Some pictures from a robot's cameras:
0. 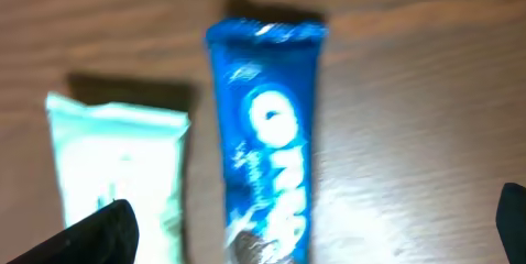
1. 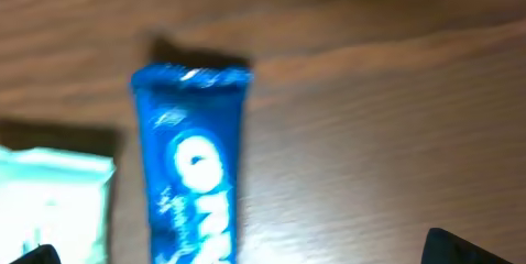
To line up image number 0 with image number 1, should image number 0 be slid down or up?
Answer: down
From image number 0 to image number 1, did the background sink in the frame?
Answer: yes
